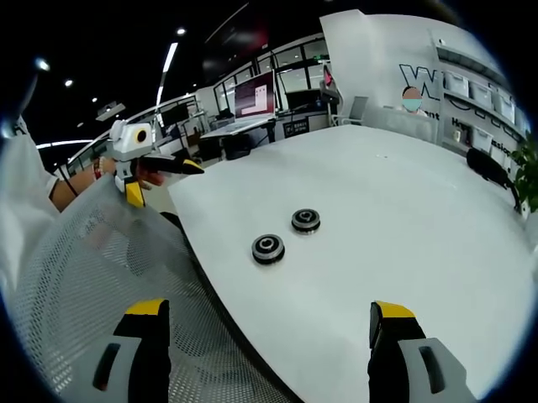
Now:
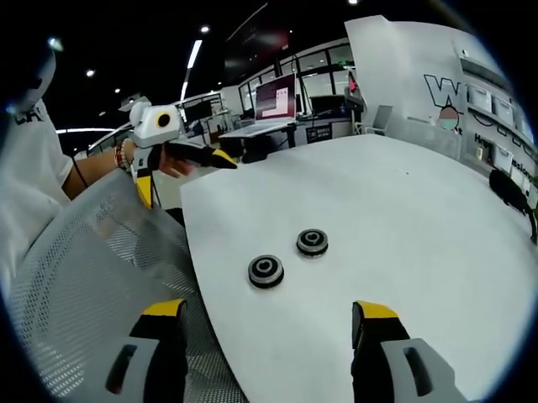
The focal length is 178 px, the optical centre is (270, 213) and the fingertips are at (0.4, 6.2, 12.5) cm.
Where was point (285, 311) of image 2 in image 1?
[289, 286]
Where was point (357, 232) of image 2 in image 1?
[344, 210]
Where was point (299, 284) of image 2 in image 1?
[299, 259]
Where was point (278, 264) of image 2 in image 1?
[279, 241]
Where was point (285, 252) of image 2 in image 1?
[282, 230]
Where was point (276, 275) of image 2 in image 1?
[277, 251]
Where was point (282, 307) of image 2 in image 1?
[286, 282]
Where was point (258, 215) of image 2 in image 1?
[251, 202]
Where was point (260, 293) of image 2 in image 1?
[264, 269]
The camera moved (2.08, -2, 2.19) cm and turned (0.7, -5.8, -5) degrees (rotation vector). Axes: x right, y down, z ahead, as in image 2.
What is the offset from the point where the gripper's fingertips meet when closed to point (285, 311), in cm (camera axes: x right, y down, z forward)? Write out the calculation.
In image 1: (289, 286)
Lens distortion: too large to triangulate
Estimated depth ≈ 17.2 cm
Right of the camera ≈ 1.6 cm
Down from the camera ≈ 10.7 cm
From the fingertips = (right, down, depth) − fingertips = (1.6, 10.7, 17.2) − (0.4, 6.2, 12.5) = (1.2, 4.5, 4.7) cm
Between the fingers? no
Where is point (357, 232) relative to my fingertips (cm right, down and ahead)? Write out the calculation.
In image 1: (344, 210)
Lens distortion: too large to triangulate
Estimated depth ≈ 25.5 cm
Right of the camera ≈ 13.7 cm
Down from the camera ≈ 2.9 cm
From the fingertips = (right, down, depth) − fingertips = (13.7, 2.9, 25.5) − (0.4, 6.2, 12.5) = (13.3, -3.3, 13.0) cm
Between the fingers? no
